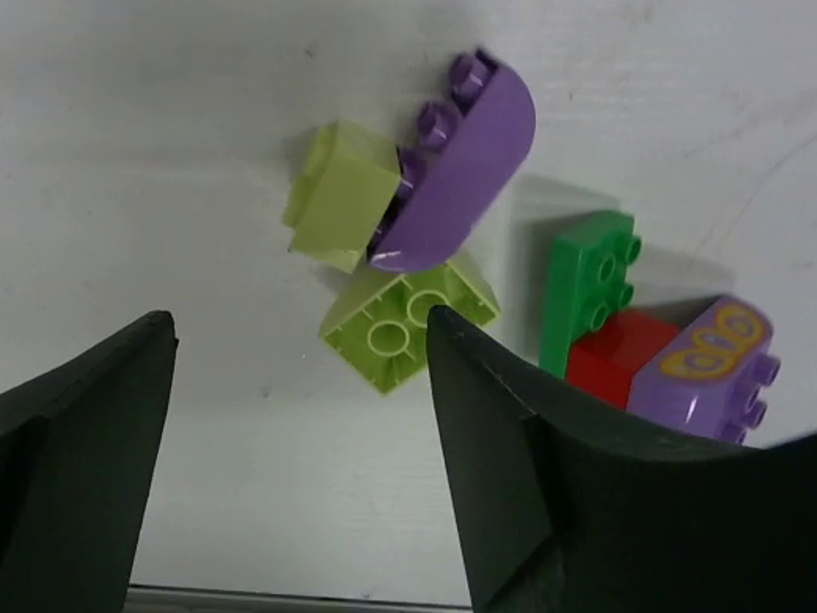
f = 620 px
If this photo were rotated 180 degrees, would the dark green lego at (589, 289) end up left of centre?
Yes.

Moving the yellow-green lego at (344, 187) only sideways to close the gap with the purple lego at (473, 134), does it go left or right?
Right.

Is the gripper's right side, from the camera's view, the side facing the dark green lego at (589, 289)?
Yes.

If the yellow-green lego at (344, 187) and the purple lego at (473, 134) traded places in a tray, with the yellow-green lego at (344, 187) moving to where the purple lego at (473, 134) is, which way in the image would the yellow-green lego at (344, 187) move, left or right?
Right.

